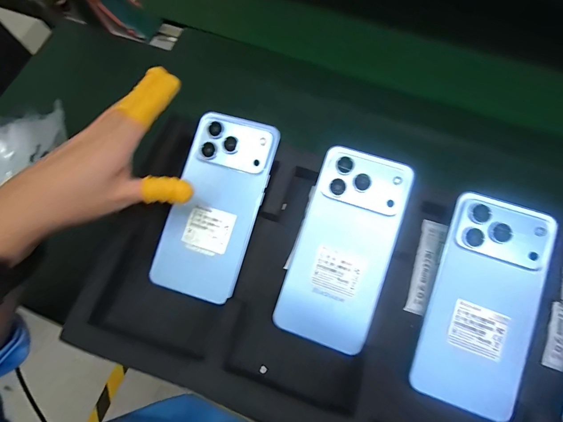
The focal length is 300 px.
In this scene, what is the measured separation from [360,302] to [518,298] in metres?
0.12

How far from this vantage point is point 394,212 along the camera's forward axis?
24.8 cm

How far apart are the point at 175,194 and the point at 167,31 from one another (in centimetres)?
30.6

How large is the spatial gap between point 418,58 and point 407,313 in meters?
0.39

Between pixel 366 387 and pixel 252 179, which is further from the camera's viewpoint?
pixel 252 179

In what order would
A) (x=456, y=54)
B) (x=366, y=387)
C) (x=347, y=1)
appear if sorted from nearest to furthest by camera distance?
(x=366, y=387) < (x=456, y=54) < (x=347, y=1)

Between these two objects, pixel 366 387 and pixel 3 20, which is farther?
pixel 3 20

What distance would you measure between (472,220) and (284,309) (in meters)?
0.17

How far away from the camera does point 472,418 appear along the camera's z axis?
219 mm

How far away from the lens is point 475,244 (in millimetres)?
236

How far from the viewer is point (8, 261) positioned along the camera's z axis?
207mm

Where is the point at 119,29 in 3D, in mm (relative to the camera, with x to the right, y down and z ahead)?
(-223, -250, 408)

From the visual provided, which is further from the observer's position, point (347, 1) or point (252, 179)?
point (347, 1)

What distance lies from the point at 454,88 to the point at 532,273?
1.037 ft

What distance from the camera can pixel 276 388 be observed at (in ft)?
0.78

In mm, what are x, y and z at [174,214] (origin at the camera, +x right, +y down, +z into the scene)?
(-97, 3, 269)

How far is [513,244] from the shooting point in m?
0.23

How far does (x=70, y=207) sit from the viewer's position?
21.1cm

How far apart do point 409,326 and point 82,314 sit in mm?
268

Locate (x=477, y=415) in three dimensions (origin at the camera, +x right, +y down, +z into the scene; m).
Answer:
(0.145, 0.151, 0.218)

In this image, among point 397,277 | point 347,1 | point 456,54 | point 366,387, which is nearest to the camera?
point 366,387

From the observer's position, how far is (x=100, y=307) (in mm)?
247

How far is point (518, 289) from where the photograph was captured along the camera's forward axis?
0.23m
